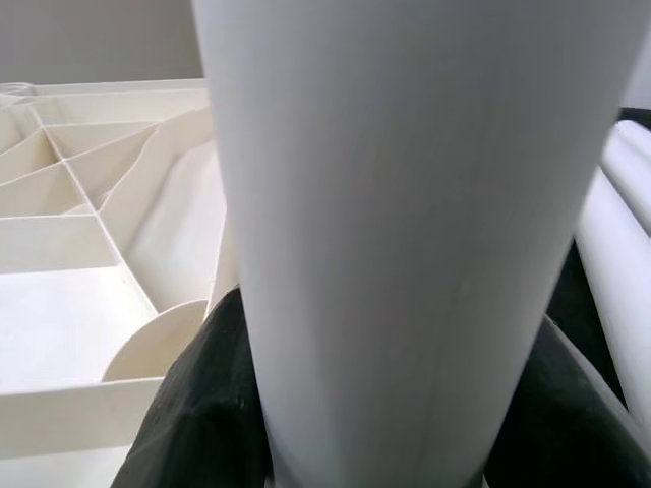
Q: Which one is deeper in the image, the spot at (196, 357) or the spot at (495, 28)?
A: The spot at (196, 357)
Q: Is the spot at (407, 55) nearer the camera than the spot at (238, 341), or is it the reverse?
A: The spot at (407, 55)
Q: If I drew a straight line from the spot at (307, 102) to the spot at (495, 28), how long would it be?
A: Around 2.0 centimetres
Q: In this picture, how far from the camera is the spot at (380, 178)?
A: Around 4.6 centimetres
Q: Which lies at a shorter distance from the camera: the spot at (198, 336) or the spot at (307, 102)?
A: The spot at (307, 102)
